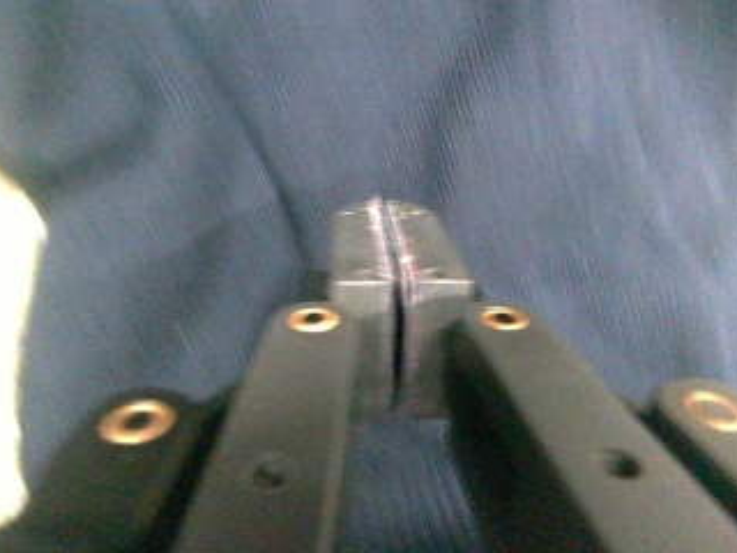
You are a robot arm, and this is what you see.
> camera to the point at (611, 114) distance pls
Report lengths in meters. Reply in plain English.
About 0.156 m from the camera.
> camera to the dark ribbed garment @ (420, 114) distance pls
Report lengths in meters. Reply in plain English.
About 0.153 m from the camera.
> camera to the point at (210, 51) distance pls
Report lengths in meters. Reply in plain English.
About 0.149 m from the camera.
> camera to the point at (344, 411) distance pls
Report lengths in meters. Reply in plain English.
About 0.062 m from the camera.
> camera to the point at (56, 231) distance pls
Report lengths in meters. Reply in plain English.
About 0.141 m from the camera.
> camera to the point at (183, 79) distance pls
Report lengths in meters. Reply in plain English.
About 0.147 m from the camera.
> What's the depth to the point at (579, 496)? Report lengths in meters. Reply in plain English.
That's 0.050 m.
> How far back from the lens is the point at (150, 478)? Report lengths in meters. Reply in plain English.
Close to 0.054 m.
